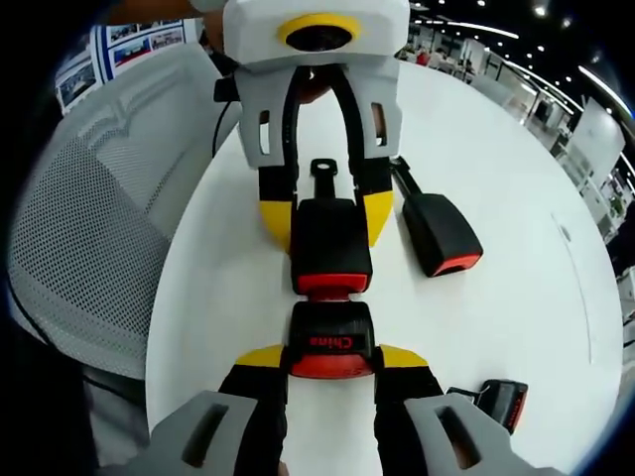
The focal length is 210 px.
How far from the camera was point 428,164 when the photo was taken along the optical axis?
0.24 m

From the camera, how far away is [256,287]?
0.15 metres

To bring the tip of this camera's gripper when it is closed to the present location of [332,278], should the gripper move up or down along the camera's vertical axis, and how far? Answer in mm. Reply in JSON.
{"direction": "up", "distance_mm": 42}

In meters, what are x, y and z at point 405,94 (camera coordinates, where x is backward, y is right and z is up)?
(-0.421, 0.215, 0.400)

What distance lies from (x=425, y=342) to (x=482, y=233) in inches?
5.63

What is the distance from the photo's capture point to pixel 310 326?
0.11 m

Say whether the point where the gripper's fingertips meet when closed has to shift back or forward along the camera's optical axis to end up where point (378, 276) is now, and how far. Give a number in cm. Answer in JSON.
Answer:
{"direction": "forward", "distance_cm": 3.3}

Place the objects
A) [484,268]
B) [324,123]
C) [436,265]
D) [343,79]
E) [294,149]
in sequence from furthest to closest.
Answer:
1. [324,123]
2. [484,268]
3. [436,265]
4. [294,149]
5. [343,79]

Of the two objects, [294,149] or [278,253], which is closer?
[294,149]

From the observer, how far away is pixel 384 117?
0.346ft

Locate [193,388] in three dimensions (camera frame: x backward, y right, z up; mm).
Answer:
(-105, -95, -104)

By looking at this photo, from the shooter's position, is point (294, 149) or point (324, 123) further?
point (324, 123)

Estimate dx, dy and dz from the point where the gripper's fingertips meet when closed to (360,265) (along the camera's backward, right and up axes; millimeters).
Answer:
(-2, 18, 50)

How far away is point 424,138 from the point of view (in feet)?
0.93

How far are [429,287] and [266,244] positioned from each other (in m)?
0.14

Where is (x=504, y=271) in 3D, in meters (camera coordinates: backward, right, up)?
(-0.161, 0.191, -0.027)

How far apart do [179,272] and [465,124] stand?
60.4cm

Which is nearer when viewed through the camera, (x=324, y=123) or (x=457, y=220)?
(x=457, y=220)

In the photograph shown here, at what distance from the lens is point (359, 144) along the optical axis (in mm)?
117

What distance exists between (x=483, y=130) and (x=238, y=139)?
1.863 ft

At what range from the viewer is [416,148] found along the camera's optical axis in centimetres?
26.2

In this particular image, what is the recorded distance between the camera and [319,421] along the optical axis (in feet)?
0.33

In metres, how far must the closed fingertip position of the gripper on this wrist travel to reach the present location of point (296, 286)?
0.04

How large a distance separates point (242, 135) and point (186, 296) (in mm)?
130

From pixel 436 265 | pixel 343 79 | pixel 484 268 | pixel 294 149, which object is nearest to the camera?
pixel 343 79

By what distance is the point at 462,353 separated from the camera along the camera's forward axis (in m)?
0.12

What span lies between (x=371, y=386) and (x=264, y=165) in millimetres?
158
